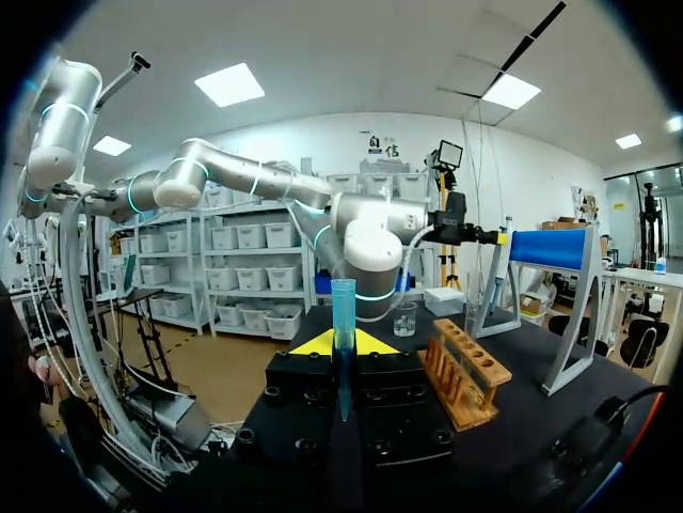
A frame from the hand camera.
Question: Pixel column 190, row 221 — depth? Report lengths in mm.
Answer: 2025 millimetres

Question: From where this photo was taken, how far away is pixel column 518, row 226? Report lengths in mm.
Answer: 2469 millimetres

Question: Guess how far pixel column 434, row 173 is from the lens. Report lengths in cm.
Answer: 190.5 centimetres

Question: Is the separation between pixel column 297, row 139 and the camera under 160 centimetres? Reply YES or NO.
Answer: NO

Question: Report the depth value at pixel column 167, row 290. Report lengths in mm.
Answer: 2082 millimetres

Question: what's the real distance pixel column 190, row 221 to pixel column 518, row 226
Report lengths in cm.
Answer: 413.3 centimetres

